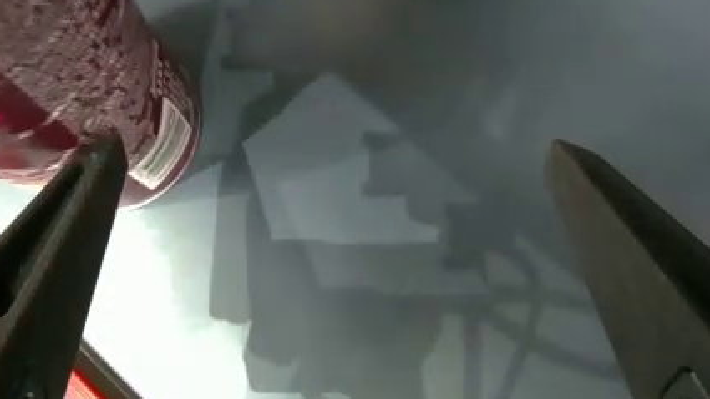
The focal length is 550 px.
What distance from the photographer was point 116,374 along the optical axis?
187 millimetres

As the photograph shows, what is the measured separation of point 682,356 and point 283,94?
0.542 feet

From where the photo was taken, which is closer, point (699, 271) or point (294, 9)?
point (699, 271)

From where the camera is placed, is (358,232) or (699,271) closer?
(699,271)

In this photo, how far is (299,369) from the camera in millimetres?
197

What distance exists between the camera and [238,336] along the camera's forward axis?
0.639 ft

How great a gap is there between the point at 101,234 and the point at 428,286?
13.5cm

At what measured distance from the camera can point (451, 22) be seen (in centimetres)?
23.3

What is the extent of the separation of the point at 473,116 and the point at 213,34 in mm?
112

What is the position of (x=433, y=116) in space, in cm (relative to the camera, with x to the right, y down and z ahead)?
(3.1, -3.4, 22.4)

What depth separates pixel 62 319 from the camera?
0.09m

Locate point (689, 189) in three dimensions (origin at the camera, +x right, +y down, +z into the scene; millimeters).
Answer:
(136, -5, 236)

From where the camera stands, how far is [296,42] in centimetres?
22.2

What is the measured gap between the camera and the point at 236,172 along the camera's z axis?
206 mm

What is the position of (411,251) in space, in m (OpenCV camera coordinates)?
(0.021, 0.019, 0.212)

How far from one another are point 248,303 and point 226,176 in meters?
0.05

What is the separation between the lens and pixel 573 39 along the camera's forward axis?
0.24 metres

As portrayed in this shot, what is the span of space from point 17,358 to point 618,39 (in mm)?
253

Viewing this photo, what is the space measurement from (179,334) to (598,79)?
0.652 feet

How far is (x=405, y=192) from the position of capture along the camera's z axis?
215 millimetres

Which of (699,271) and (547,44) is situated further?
(547,44)
